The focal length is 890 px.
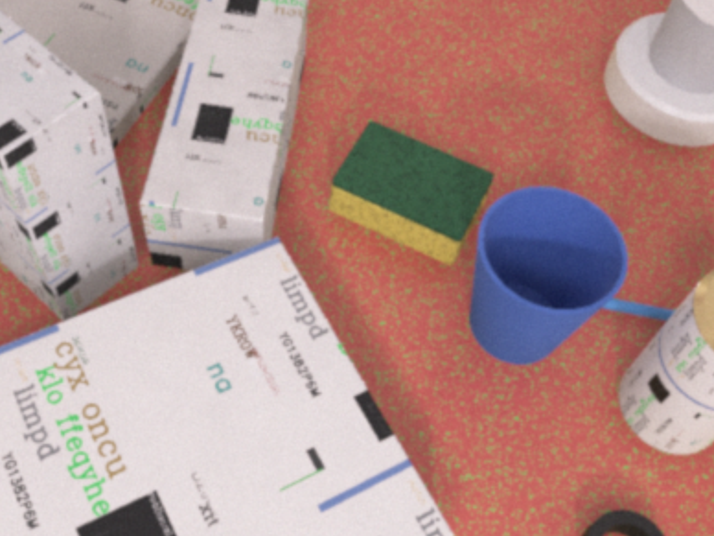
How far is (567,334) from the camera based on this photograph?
20.65 inches

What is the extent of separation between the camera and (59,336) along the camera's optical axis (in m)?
0.488

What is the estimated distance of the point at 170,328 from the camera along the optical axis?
0.497 m

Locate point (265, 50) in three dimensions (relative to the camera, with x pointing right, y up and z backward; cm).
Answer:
(-6.1, 14.4, -59.6)

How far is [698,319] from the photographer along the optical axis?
0.456m

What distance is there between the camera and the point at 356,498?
0.455 meters

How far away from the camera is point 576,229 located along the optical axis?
542 mm

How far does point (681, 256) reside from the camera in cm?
62.4

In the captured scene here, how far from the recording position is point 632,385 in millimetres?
535

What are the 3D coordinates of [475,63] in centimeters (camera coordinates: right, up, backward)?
(9.4, 16.1, -70.5)

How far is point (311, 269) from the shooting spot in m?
0.591

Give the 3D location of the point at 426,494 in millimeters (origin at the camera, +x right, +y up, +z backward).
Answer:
(36, -118, -460)
